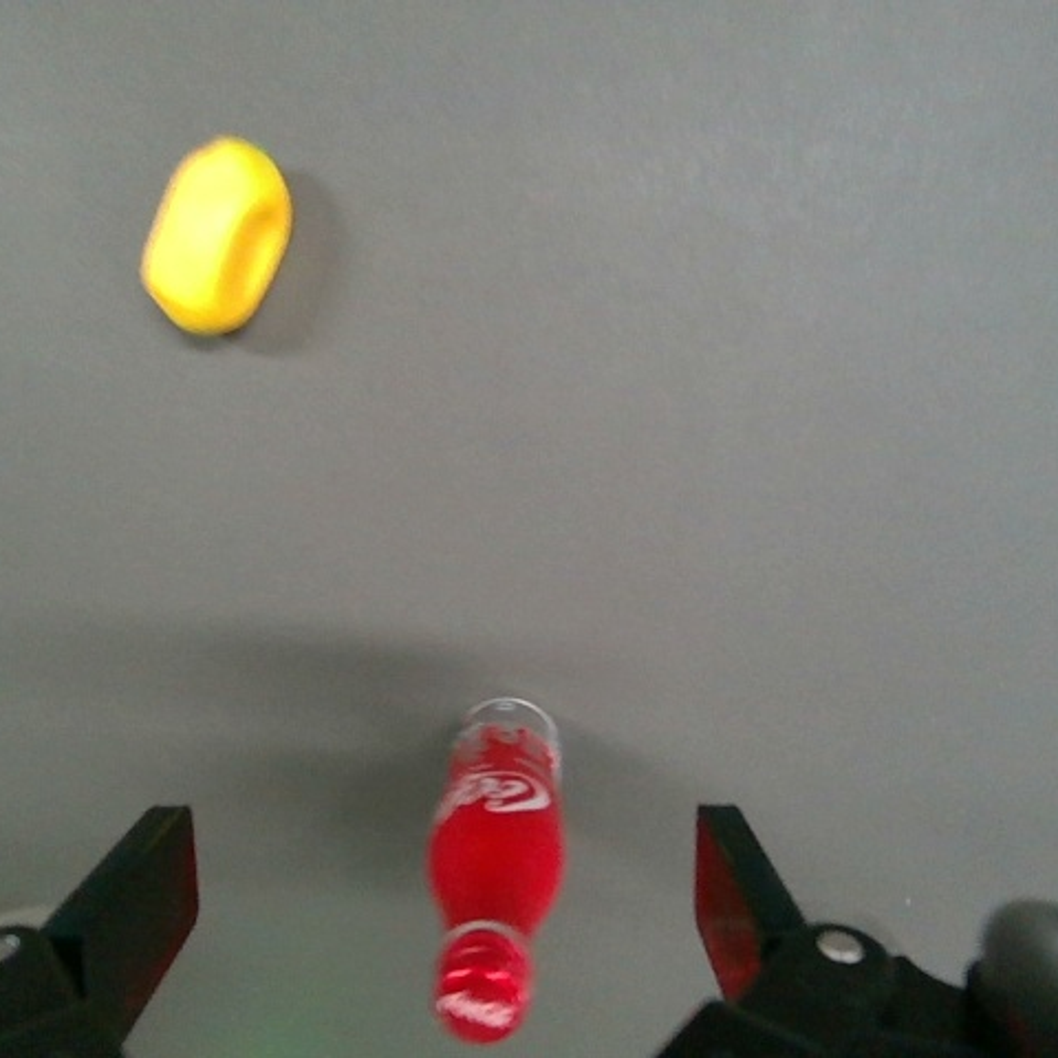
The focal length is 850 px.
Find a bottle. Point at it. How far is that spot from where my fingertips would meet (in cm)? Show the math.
Where the fingertips would meet: pixel (435, 822), depth ~ 15.5 cm
Bottle: pixel (494, 900), depth ~ 27.3 cm
Ahead = object depth - fingertip depth = 27.3 - 15.5 = 11.8 cm
Right of the fingertips ~ 1.2 cm
Down from the fingertips ~ 6.6 cm
Straight-line distance = sqrt(ahead**2 + right**2 + down**2) = sqrt(11.8**2 + 1.2**2 + 6.6**2) = 13.6 cm
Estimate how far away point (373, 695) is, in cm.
42.8
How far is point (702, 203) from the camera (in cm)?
38.2
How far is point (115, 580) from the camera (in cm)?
42.1
